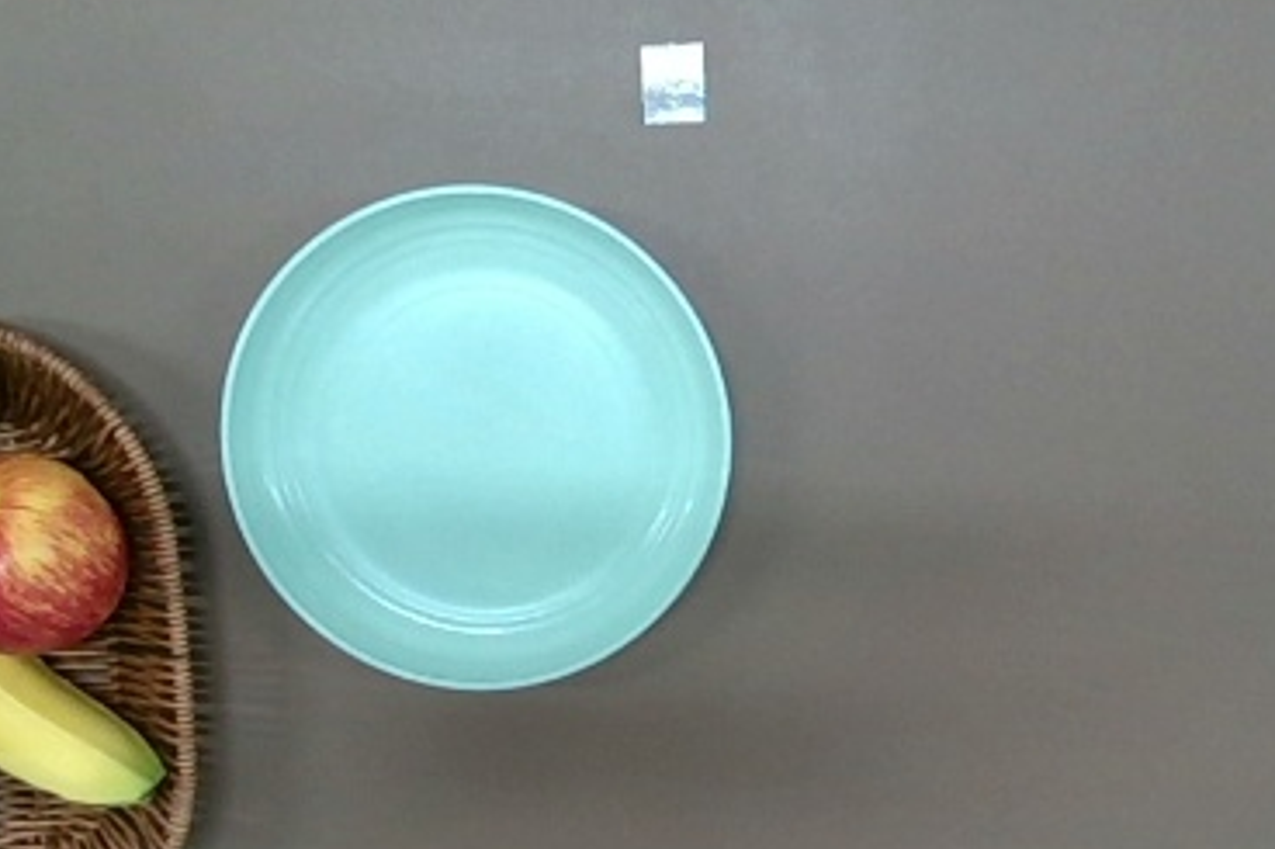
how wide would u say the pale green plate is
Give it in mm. 199
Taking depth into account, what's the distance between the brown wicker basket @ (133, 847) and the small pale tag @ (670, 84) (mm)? 377
